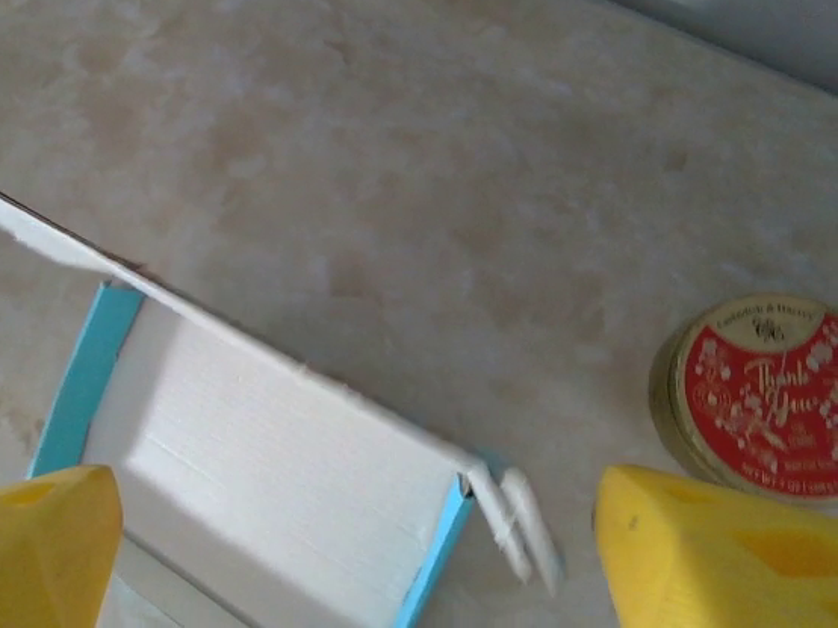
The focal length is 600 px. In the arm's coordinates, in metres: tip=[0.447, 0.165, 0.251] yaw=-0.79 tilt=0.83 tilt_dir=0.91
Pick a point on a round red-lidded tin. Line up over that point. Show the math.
Round red-lidded tin: at (755, 394)
Going straight down, the gripper lands at: (412, 498)
Gap right in the image ≈ 0.160 m
Gap up in the image ≈ 0.044 m
Image right, in the arm's axes = (cos(yaw), sin(yaw)) = (cos(-0.79), sin(-0.79)) = (0.704, -0.710)
Image up, in the arm's axes = (-sin(yaw), cos(yaw)) = (0.710, 0.704)
Move = gap right * image right + gap up * image up = 0.160 * (0.704, -0.710) + 0.044 * (0.710, 0.704) = (0.144, -0.083) m
Target = tip + move = (0.447, 0.165) + (0.144, -0.083) = (0.591, 0.082) m
Distance to move = sqrt(0.144^2 + (-0.083)^2) = 0.166 m
Already lined up (within 0.02 m)? 0.166 >= 0.02, so no
